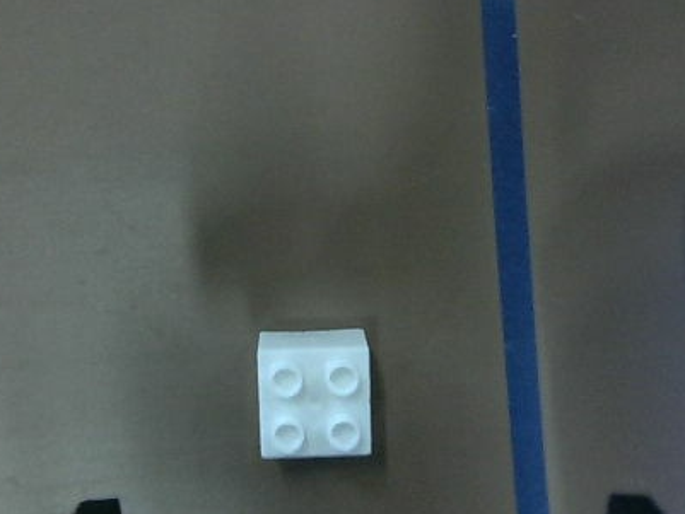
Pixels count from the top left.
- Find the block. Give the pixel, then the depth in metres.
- <316, 393>, 0.23 meters
